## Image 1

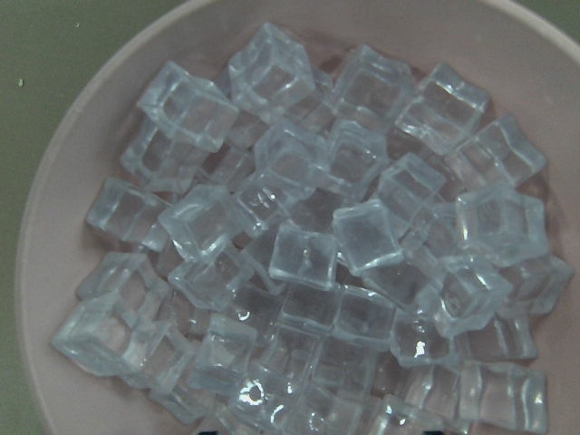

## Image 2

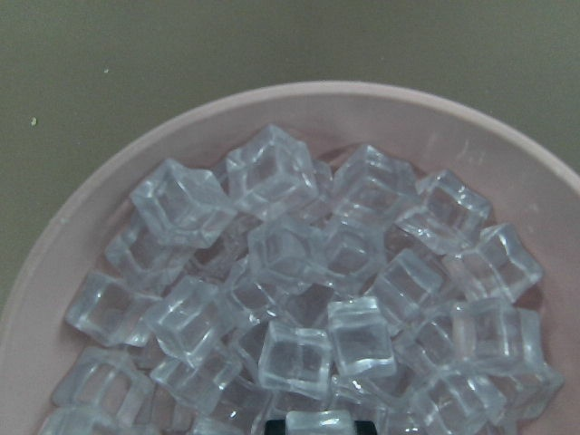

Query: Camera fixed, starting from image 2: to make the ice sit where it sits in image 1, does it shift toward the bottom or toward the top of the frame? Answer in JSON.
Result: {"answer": "toward the top"}
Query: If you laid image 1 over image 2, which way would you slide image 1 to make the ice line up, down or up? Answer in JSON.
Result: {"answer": "down"}
